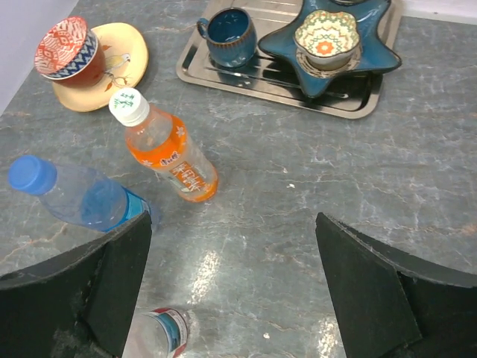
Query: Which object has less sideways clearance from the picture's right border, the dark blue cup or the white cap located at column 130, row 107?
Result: The dark blue cup
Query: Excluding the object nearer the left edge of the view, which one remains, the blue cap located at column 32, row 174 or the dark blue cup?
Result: The dark blue cup
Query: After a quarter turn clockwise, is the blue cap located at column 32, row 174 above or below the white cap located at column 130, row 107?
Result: Above
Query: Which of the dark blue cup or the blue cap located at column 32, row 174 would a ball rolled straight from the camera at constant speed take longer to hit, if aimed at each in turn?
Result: The dark blue cup
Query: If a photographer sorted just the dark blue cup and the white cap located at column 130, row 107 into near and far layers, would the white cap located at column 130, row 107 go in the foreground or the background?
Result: The foreground
